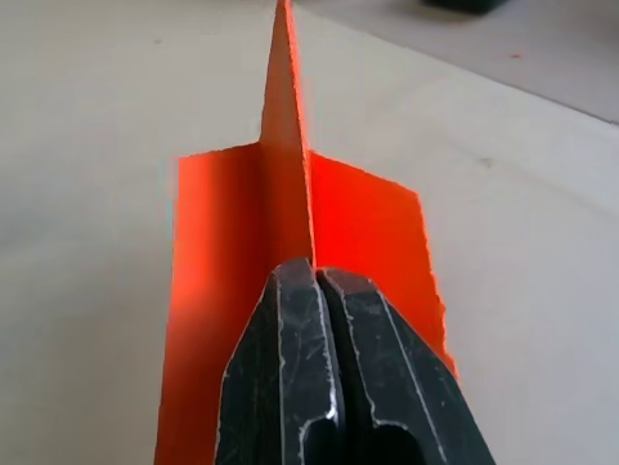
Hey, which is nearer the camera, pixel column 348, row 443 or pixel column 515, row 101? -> pixel column 348, row 443
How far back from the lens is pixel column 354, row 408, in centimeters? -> 6
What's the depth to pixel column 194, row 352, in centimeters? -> 12
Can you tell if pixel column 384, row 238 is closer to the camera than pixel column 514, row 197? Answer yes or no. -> yes
